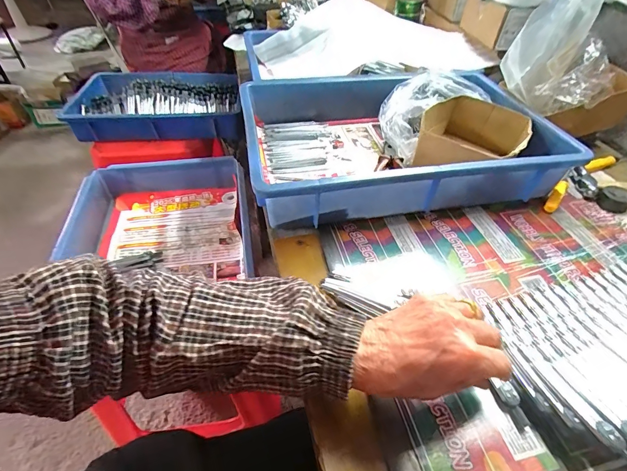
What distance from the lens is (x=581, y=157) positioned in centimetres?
42.8

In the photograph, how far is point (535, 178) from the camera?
0.440m

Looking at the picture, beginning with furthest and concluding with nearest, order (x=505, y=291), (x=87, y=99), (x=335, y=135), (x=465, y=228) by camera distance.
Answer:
(x=87, y=99), (x=335, y=135), (x=465, y=228), (x=505, y=291)

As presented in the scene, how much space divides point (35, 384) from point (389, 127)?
0.511 m

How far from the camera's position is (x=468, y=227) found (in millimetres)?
448

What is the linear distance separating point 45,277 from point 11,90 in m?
2.302

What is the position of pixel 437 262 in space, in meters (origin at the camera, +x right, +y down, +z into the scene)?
(0.148, 0.032, 0.405)

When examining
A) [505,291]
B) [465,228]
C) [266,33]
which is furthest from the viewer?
[266,33]

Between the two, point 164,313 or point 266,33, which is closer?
point 164,313

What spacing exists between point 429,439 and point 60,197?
5.664 feet

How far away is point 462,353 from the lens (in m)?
0.221

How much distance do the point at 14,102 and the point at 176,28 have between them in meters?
1.401

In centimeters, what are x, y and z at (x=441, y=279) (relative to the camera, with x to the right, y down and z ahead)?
(14.5, 4.9, 38.7)

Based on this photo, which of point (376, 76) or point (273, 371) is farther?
point (376, 76)

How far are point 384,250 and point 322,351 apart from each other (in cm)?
20.6

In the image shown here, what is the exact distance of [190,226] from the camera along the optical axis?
2.158 feet

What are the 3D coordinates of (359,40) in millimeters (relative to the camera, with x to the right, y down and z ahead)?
(110, -467, 817)

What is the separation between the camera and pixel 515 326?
333 mm

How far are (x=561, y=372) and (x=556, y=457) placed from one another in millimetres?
66

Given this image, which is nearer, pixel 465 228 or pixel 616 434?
pixel 616 434

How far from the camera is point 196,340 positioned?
0.252 meters

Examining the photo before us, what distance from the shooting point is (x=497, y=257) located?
412 mm

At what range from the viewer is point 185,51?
1.154 metres
